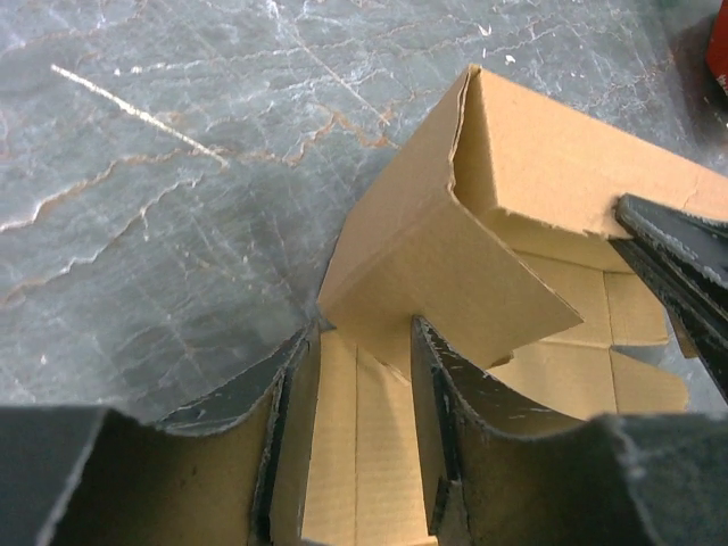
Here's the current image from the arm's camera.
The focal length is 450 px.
Estimate the distance from the camera to the surface at x=444, y=98.
14.8cm.

Distance, the surface at x=74, y=94 to the box @ x=455, y=249?
15.1cm.

The surface at x=36, y=440 or the box @ x=455, y=249: which one is farther away from the camera?
The box @ x=455, y=249.

